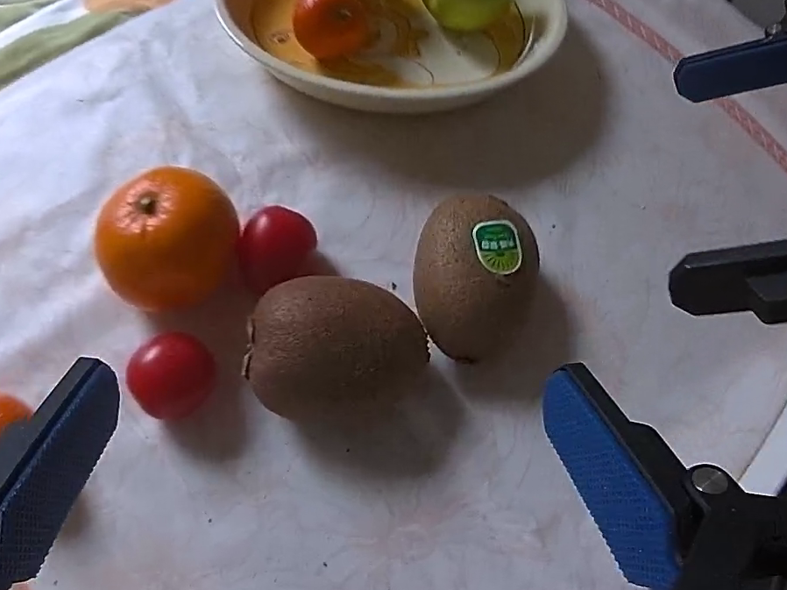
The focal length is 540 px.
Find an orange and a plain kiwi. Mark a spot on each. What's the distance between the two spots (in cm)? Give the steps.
Orange: pixel (167, 231), depth ≈ 18.4 cm
Plain kiwi: pixel (328, 342), depth ≈ 16.8 cm
Difference in the image plane ≈ 6.6 cm
Depth difference = 18.4 − 16.8 = 1.6 cm
Distance = √(difference in the image plane² + depth difference²) = √(6.6² + 1.6²) = 6.8 cm
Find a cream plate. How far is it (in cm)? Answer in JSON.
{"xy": [415, 68], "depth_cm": 27.7}
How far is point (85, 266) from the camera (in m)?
0.224
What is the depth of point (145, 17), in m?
0.324
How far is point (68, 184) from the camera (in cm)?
24.7
